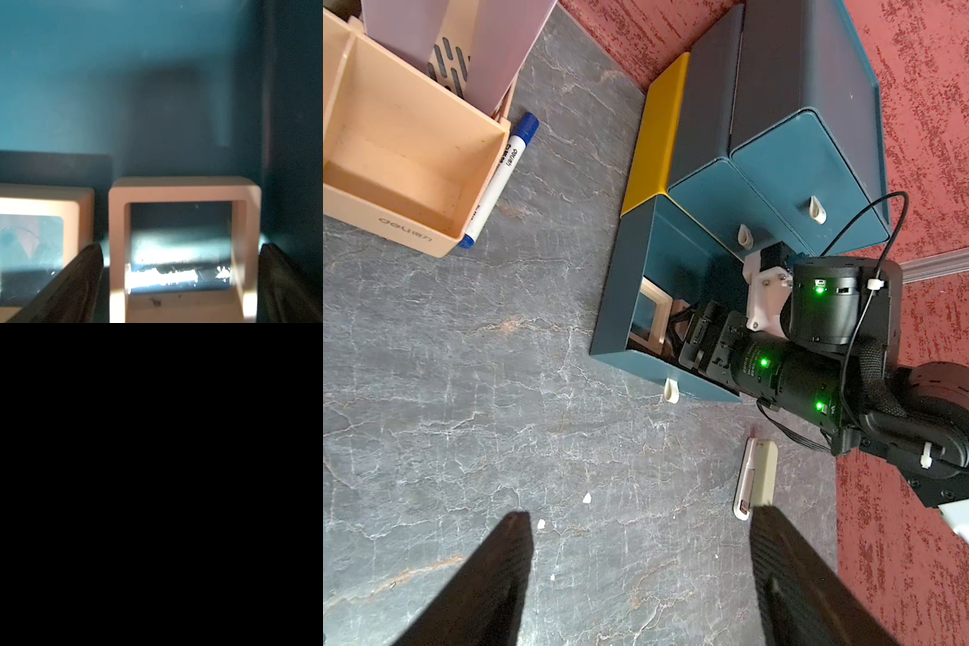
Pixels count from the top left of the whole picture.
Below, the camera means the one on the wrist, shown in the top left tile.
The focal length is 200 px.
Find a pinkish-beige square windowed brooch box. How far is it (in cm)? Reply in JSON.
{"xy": [183, 189], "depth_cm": 9.0}
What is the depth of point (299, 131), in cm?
8.8
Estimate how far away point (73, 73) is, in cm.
10.4
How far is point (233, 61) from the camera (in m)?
0.110
